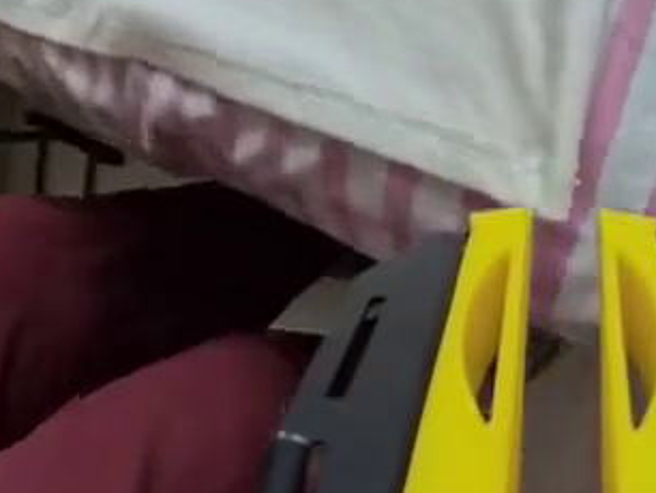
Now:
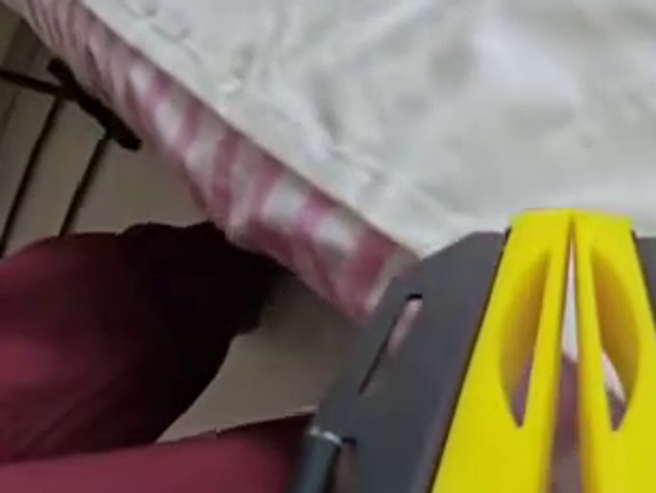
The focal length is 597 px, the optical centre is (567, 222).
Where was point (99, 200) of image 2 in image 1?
hidden
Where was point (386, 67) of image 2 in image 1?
out of view
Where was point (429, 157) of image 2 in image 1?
[247, 21]
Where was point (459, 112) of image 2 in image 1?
out of view
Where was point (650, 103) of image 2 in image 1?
out of view
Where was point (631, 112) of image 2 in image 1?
out of view
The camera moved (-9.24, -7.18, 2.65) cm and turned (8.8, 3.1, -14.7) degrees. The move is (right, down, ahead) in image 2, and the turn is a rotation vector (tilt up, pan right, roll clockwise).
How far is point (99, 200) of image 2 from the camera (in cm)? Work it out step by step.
Same point in image 1: hidden, so can't triangulate
Depth ≈ 107.1 cm
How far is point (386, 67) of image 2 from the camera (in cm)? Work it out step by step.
Same point in image 1: out of view, so can't triangulate
Depth ≈ 25.9 cm
